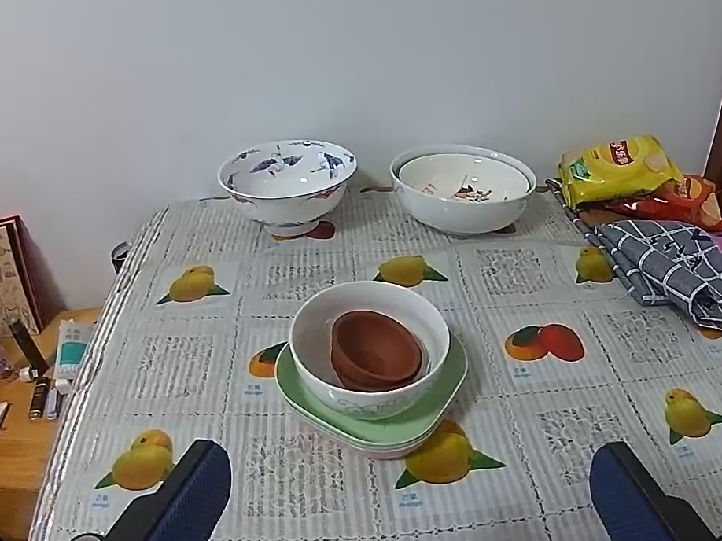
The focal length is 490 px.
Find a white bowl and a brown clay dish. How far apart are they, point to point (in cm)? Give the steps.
White bowl: at (311, 325), depth ~ 37.8 cm
Brown clay dish: at (377, 355), depth ~ 37.9 cm
Difference across the image ~ 5.7 cm
Depth difference = 37.9 - 37.8 = 0.1 cm
Straight-line distance = sqrt(difference across the image**2 + depth difference**2) = sqrt(5.7**2 + 0.1**2) = 5.7 cm
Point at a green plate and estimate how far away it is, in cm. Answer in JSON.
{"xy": [403, 428], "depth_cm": 34.8}
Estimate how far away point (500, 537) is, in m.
0.318
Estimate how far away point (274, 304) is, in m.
0.500
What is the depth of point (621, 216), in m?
0.683
